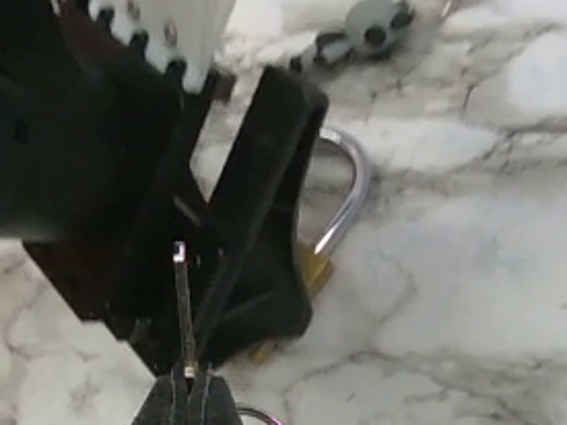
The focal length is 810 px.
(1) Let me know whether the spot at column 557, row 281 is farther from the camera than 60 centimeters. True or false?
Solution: False.
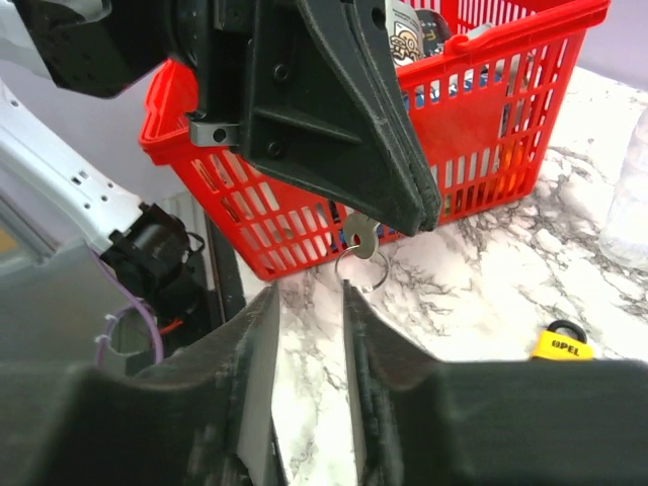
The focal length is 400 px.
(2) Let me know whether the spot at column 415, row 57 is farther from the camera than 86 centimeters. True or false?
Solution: False.
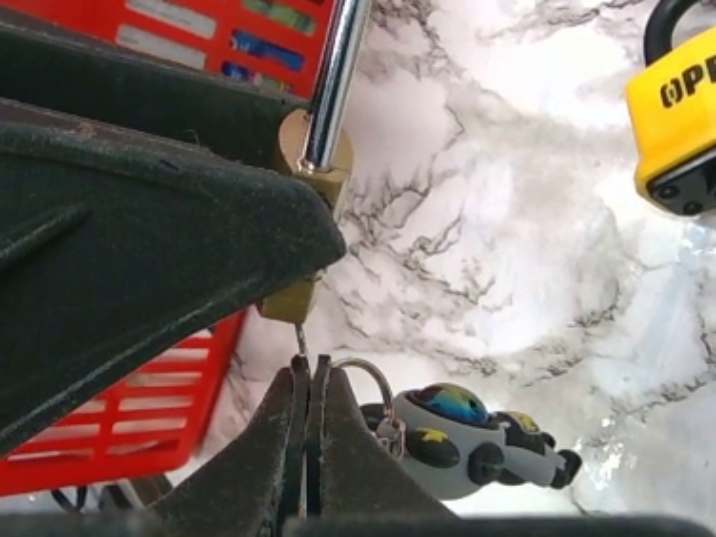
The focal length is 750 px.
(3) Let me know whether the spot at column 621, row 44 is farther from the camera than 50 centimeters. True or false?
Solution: False.
